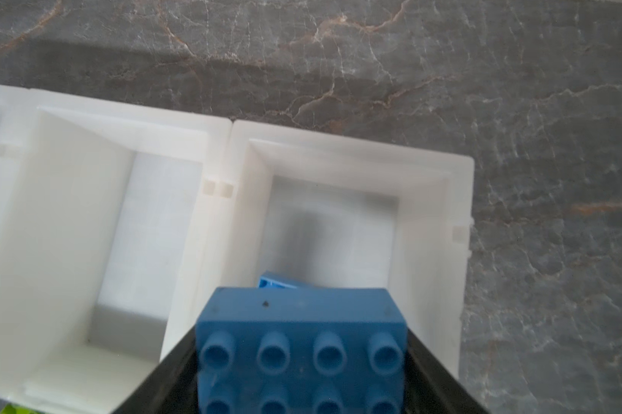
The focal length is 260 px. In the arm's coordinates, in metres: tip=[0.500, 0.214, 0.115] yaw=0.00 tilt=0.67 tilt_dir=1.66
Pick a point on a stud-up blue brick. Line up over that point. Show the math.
Stud-up blue brick: pixel (311, 331)
Spot straight below the gripper: (301, 331)
Gap right in the picture ≈ 0.005 m
Gap up in the picture ≈ 0.009 m
Picture right, in the arm's axes = (cos(yaw), sin(yaw)) = (cos(0.00), sin(0.00)) = (1.000, 0.000)
Picture up, in the arm's axes = (-sin(yaw), cos(yaw)) = (0.000, 1.000)
Move = gap right × picture right + gap up × picture up = 0.005 × (1.000, 0.000) + 0.009 × (0.000, 1.000) = (0.005, 0.009) m
Target = tip + move = (0.500, 0.214) + (0.005, 0.009) = (0.505, 0.223) m
Length of the move = √(0.005² + 0.009²) = 0.010 m
Lined up before moving (within 0.02 m)? 0.010 < 0.02, so yes
